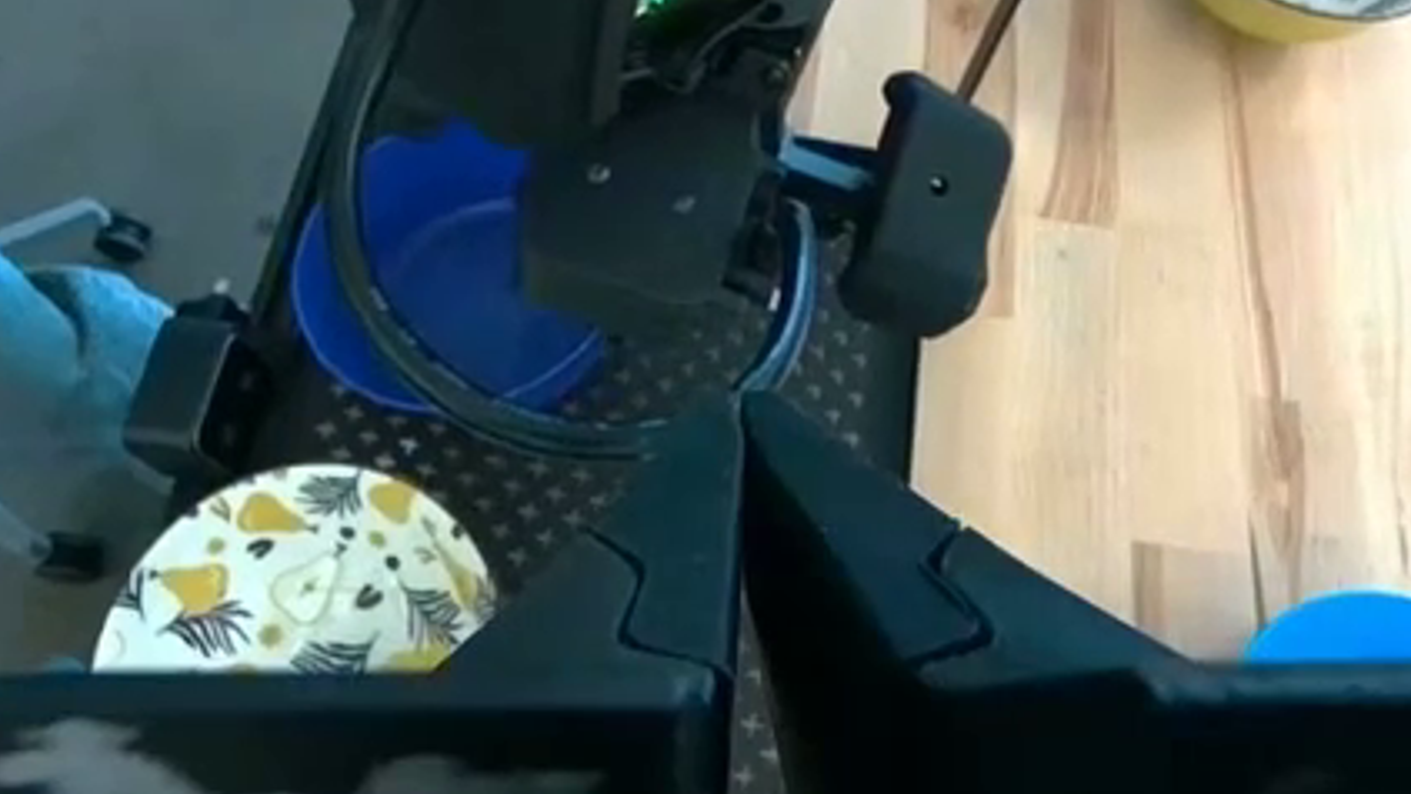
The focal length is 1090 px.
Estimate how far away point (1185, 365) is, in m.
0.422
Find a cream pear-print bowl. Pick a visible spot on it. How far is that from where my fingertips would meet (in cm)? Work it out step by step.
Where the fingertips would meet: pixel (762, 452), depth ≈ 10.9 cm
Cream pear-print bowl: pixel (318, 575), depth ≈ 35.8 cm
Ahead = object depth − fingertip depth = 35.8 − 10.9 = 24.9 cm
Right of the fingertips ≈ -12.2 cm
Down from the fingertips ≈ 8.3 cm
Straight-line distance = √(ahead² + right² + down²) = √(24.9² + (-12.2)² + 8.3²) = 28.9 cm
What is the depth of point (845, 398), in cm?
41.0
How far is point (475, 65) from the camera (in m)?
0.197
